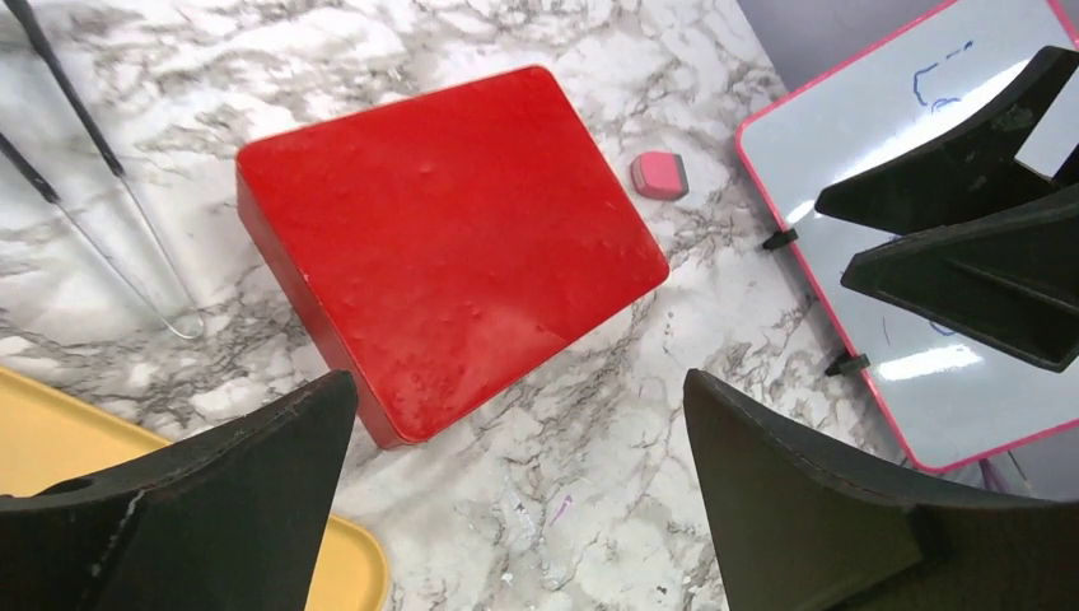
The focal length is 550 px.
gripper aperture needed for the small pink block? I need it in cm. About 5.5 cm.
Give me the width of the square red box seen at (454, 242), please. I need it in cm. About 25.0 cm.
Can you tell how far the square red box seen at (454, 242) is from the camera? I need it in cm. About 35.4 cm.
